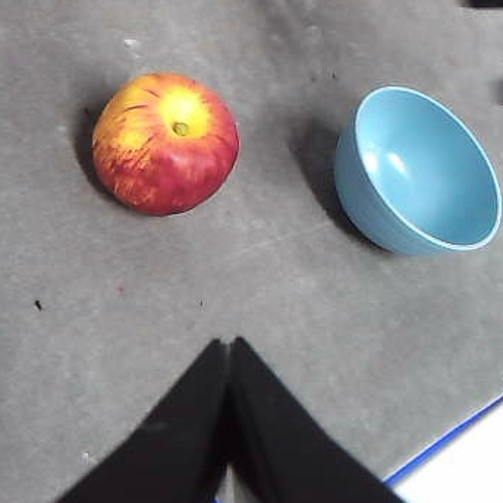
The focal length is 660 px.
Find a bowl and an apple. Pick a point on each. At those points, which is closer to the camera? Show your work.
Bowl: pixel (415, 176), depth: about 48.8 cm
Apple: pixel (164, 140), depth: about 32.5 cm
Comparison: 32.5 < 48.8
Answer: apple
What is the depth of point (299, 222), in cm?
43.1
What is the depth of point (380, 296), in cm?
43.4
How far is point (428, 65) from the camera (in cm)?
60.2
